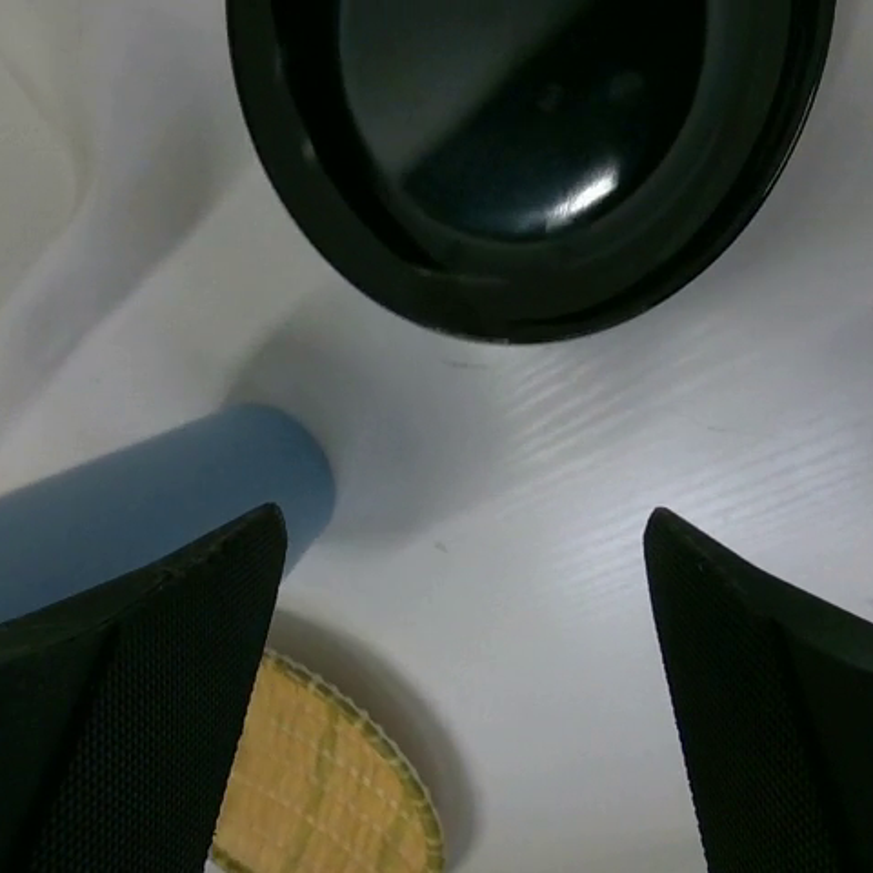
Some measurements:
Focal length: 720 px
If the image were flipped top to bottom before planning, on which side, left or right, would the blue cup @ (x=11, y=555) appear? Return JSON. -> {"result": "left"}
In a 1x2 grid whose cells are indexed by decreasing x, which cell contains the blue cup @ (x=11, y=555), column 0 or column 1? Return JSON. -> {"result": "column 1"}
